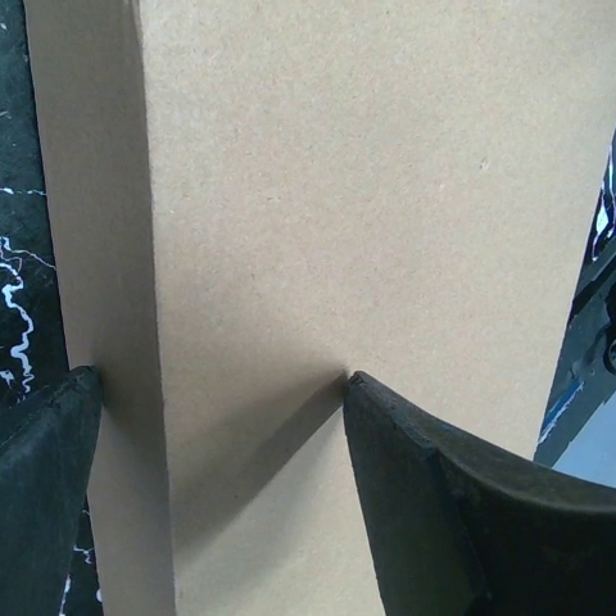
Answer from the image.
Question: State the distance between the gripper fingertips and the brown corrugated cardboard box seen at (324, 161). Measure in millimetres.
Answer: ~62 mm

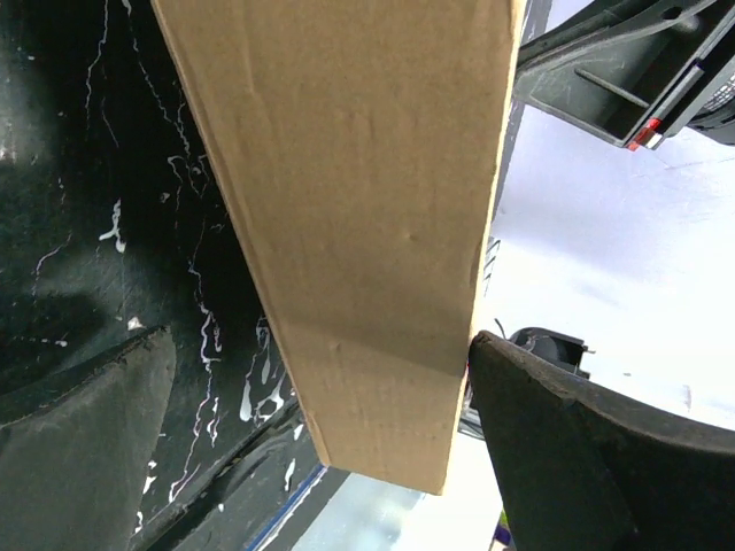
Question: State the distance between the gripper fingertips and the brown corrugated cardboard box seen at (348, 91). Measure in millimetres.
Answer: ~79 mm

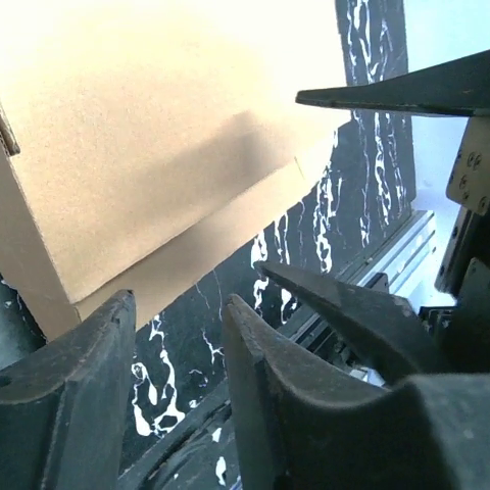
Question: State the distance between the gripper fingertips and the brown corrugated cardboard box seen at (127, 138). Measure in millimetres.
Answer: ~75 mm

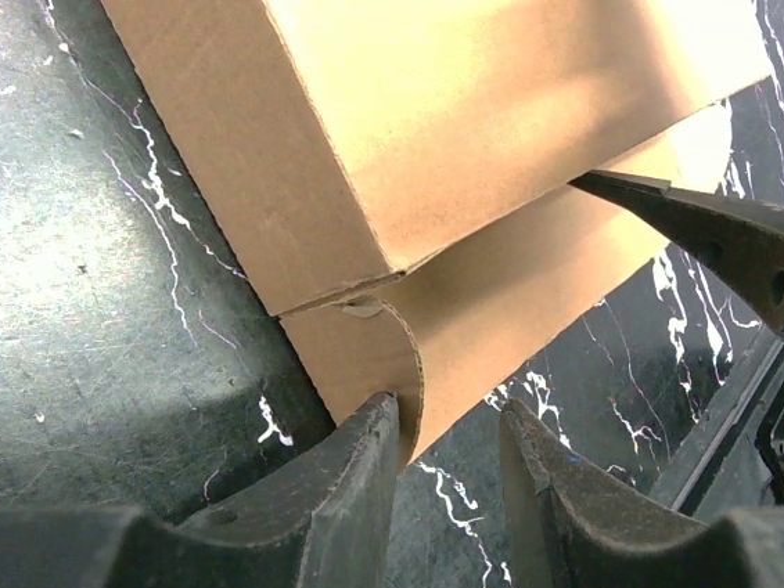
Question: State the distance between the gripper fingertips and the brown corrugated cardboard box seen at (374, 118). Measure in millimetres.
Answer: ~70 mm

